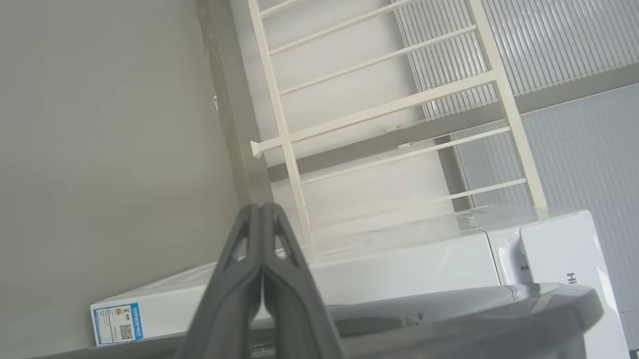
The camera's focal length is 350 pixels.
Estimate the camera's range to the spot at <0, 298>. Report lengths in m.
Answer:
The spot at <0, 298> sits about 0.455 m away.
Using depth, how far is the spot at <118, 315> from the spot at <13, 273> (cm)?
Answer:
The distance is about 17.7 cm.
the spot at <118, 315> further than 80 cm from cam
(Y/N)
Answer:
N
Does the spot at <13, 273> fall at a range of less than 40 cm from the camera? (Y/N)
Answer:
N
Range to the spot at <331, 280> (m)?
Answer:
Approximately 0.505 m.
